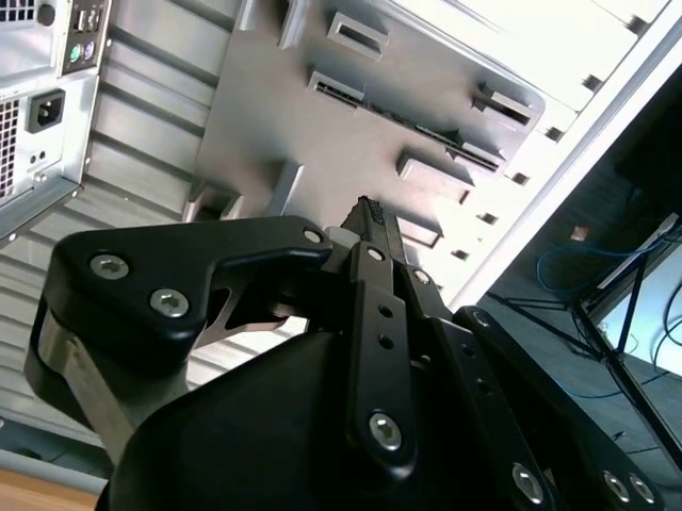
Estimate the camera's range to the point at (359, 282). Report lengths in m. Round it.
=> 0.10 meters
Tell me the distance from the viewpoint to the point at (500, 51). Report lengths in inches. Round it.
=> 11 inches
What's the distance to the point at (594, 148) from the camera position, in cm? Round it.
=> 31 centimeters
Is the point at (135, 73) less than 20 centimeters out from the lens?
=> No
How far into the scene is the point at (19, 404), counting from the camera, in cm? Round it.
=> 50 centimeters
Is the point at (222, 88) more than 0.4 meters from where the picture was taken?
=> No
